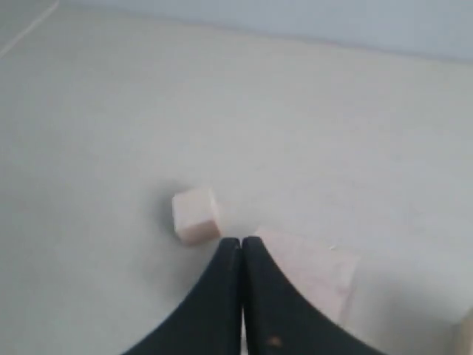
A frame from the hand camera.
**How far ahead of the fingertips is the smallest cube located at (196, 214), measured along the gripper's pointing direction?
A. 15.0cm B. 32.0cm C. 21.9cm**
C. 21.9cm

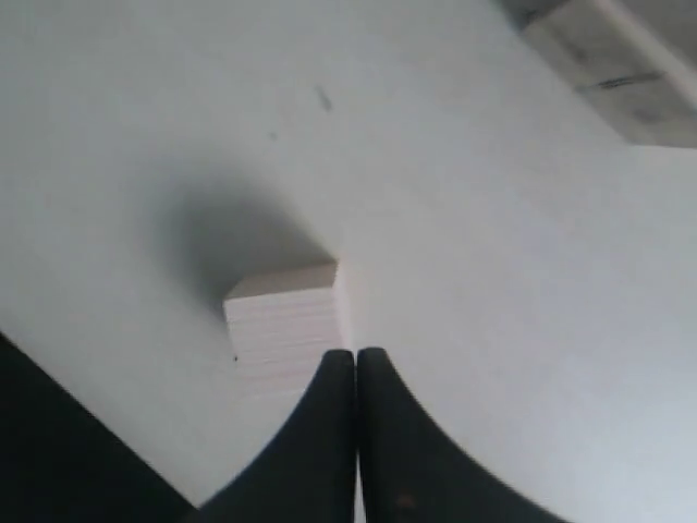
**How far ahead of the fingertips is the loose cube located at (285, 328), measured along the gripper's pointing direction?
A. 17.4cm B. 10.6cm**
B. 10.6cm

